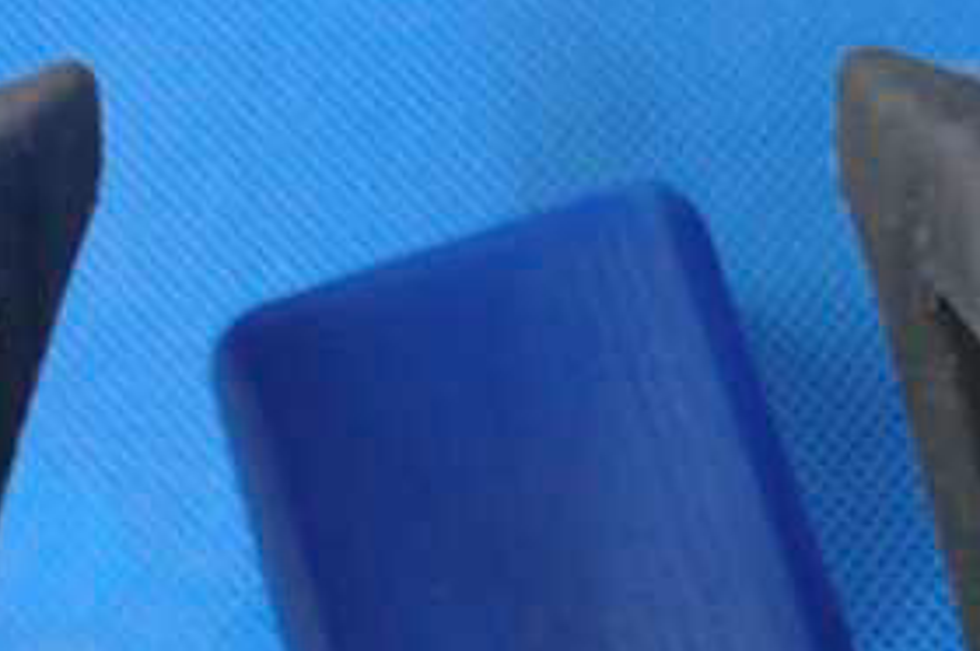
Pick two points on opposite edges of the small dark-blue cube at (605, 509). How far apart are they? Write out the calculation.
Actual size ≈ 3.8 cm
Endpoints: (277, 612), (785, 453)
Apparent size = √((785 - 277)² + (612 - 453)²) = 532 px
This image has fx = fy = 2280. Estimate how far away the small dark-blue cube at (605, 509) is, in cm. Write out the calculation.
Distance = focal length × actual size / apparent size = 2280 × 3.8 / 532 = 16.3 cm
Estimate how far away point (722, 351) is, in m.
0.16
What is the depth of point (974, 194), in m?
0.13
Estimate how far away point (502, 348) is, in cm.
16.5
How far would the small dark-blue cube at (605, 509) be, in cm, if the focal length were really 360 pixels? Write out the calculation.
Distance = focal length × actual size / apparent size = 360 × 3.8 / 532 = 2.6 cm
